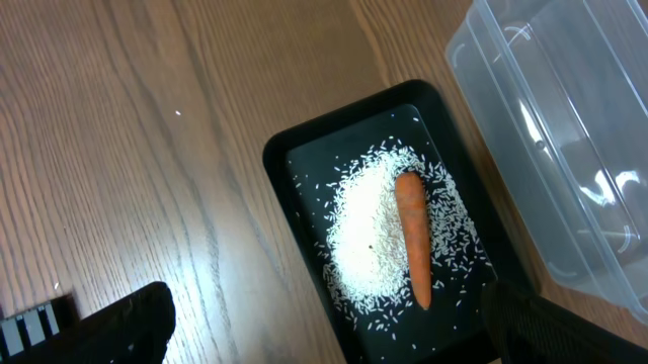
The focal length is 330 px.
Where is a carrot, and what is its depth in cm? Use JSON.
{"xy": [410, 191], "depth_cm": 32.6}
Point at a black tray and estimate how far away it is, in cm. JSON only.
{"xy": [327, 142], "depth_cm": 35.4}
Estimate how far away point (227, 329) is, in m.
0.327
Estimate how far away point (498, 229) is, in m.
0.340
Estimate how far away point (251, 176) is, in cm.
34.8
